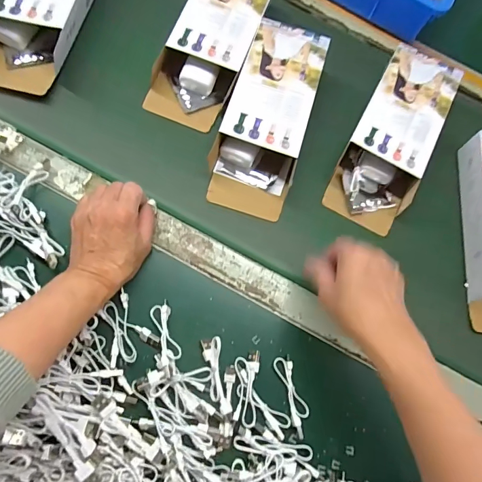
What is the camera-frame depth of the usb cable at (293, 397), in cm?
39.2
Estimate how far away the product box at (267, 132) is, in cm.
47.1
